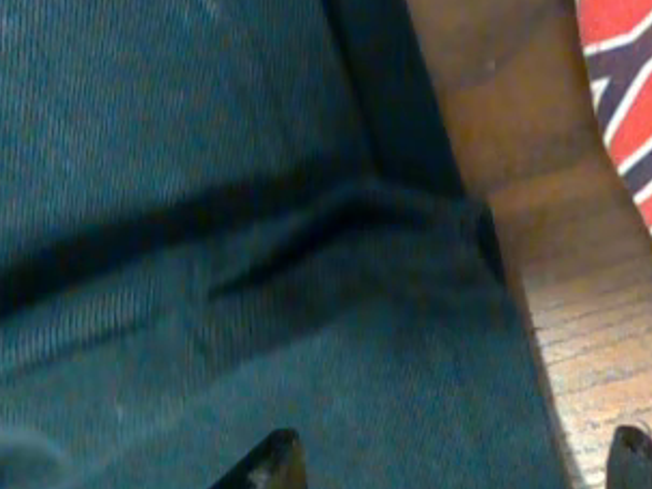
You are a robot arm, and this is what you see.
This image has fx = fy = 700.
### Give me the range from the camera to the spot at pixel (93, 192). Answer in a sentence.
The image puts the spot at pixel (93, 192) at a depth of 13.7 cm.

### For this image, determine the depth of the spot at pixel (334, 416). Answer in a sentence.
The spot at pixel (334, 416) sits 13.7 cm from the camera.

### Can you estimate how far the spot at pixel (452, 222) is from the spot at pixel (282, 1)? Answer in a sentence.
A string stretched from the spot at pixel (282, 1) to the spot at pixel (452, 222) would measure 5.1 cm.

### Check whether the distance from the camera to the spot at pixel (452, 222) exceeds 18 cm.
No.

